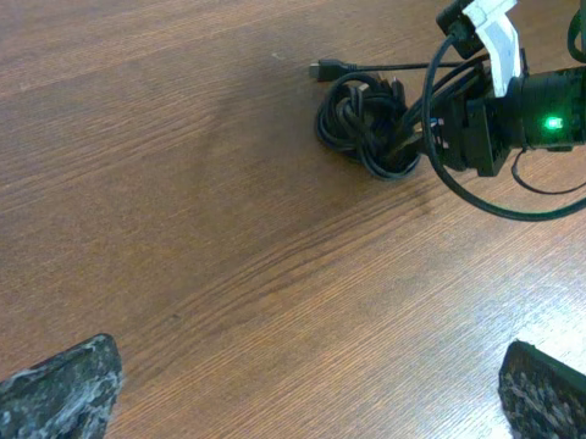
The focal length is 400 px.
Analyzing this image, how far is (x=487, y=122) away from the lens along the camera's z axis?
282 mm

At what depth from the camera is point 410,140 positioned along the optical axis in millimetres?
346

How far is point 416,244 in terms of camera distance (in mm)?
368

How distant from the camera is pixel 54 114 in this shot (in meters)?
0.36

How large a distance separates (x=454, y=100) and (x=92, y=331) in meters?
0.32

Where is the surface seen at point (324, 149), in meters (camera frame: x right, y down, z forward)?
(0.031, -0.069, 0.392)

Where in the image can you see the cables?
[368,128]

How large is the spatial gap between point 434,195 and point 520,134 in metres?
0.12

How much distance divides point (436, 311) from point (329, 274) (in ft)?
0.34

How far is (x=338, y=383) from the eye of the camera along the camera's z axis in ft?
1.02

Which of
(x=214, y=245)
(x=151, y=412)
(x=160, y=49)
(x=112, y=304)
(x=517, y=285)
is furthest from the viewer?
(x=160, y=49)

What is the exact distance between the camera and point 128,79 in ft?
1.27

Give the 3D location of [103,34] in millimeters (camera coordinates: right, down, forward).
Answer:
(-187, -183, 403)

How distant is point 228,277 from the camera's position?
0.33 meters

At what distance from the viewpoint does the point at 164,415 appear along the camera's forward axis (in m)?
0.29

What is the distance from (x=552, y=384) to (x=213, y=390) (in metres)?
0.27

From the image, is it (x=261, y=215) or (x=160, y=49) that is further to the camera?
(x=160, y=49)

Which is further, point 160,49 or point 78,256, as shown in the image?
point 160,49
